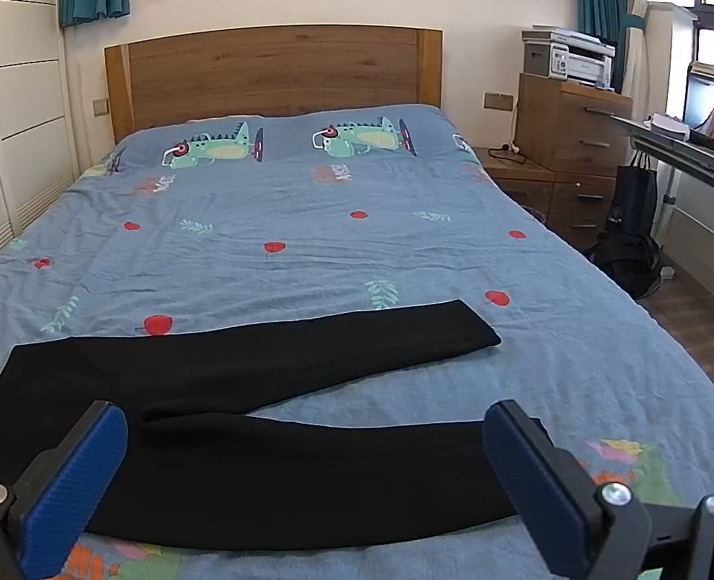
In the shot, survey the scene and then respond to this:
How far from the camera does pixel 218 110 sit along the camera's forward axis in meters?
1.65

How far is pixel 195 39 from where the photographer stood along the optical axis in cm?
148.6

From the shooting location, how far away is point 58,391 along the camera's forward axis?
1.366 feet

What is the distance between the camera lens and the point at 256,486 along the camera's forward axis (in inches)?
14.00

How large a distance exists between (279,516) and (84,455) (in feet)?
0.98

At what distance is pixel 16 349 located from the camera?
1.530 feet

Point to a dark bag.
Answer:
(628, 247)

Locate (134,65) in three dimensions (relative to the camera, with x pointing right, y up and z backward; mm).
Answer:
(-954, 1002, -1487)

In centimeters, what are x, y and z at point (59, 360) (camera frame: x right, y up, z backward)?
(-39.6, -9.8, -46.2)

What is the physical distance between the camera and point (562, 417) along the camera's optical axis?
445mm

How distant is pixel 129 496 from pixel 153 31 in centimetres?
189.4

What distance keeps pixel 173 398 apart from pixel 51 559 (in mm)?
390

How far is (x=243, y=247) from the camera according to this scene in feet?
2.54

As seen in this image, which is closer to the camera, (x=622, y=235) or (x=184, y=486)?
(x=184, y=486)

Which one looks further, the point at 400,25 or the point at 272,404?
the point at 400,25

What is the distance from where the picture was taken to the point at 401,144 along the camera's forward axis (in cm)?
142.0

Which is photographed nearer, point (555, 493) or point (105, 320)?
point (555, 493)

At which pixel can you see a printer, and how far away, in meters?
[567, 62], 1.501 meters

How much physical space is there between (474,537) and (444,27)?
1.93 meters
